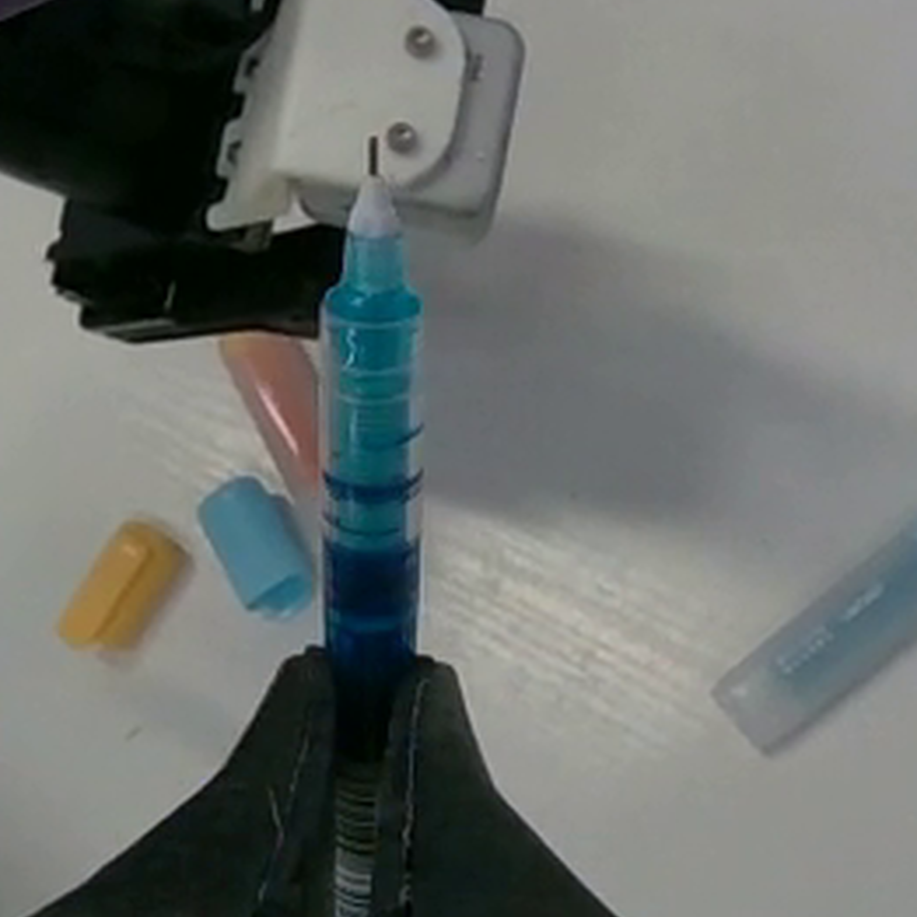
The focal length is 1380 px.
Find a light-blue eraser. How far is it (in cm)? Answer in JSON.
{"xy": [250, 533], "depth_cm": 43.5}
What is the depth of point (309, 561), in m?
0.440
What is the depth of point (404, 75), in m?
0.263
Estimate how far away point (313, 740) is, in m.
0.115
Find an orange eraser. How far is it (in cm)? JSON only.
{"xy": [134, 575], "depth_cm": 44.4}
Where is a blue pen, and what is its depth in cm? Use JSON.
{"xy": [369, 323], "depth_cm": 11.8}
